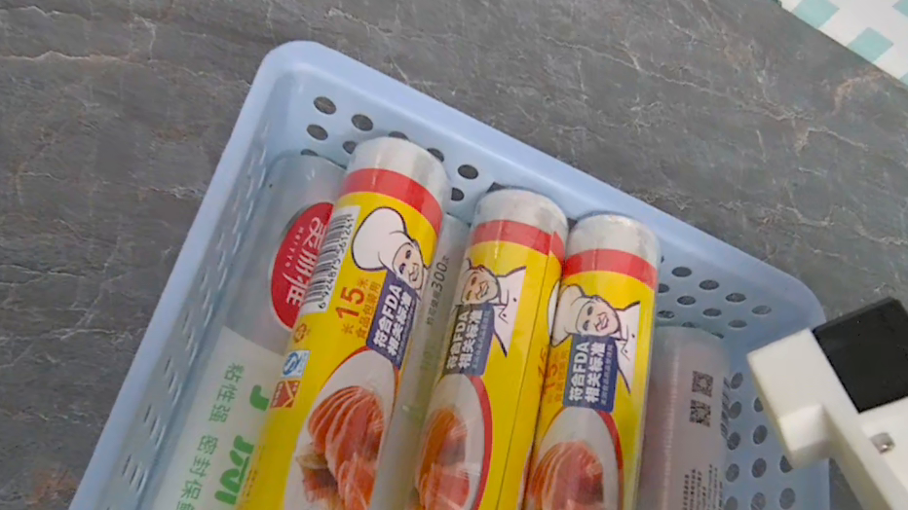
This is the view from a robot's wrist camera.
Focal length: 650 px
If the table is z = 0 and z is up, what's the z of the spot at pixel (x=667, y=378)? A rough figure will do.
approx. 0.04 m

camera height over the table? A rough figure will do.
approx. 0.27 m

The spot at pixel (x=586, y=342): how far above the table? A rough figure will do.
approx. 0.08 m

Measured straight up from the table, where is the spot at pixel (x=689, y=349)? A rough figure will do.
approx. 0.05 m

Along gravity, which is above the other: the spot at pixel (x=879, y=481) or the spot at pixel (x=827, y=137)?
the spot at pixel (x=879, y=481)

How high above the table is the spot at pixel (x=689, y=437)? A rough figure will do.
approx. 0.05 m

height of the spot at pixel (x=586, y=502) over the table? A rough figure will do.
approx. 0.08 m

